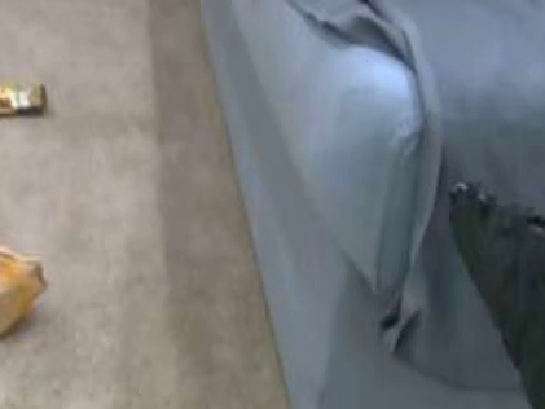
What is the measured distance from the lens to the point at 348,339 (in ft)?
1.876

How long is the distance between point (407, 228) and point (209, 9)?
2.820 ft

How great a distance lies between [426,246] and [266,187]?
31.9cm

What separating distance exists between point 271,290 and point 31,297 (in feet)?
0.894

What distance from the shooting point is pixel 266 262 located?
77.6 cm

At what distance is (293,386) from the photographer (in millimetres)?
661

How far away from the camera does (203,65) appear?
134.0cm

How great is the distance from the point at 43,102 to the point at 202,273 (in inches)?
17.24

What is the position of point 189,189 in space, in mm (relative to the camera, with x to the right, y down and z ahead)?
(-129, -17, 966)

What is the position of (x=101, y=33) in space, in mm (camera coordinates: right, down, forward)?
(-383, -290, 1377)

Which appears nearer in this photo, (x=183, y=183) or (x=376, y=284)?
(x=376, y=284)

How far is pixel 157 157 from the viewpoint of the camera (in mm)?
1013

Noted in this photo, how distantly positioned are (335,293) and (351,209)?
0.278 ft

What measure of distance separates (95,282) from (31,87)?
44.7 cm

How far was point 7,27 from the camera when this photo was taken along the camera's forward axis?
4.286ft

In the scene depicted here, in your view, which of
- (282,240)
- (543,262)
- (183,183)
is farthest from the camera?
(183,183)

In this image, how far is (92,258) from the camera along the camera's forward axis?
79.1cm

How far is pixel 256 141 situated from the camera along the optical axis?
796 millimetres

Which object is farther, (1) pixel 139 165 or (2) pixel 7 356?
(1) pixel 139 165

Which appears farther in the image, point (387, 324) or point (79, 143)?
point (79, 143)

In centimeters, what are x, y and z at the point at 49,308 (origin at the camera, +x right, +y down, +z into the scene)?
(-25.9, 9.2, 70.5)

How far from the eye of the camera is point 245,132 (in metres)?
0.871

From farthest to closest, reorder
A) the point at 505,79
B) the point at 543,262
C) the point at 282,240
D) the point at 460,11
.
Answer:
1. the point at 282,240
2. the point at 460,11
3. the point at 505,79
4. the point at 543,262
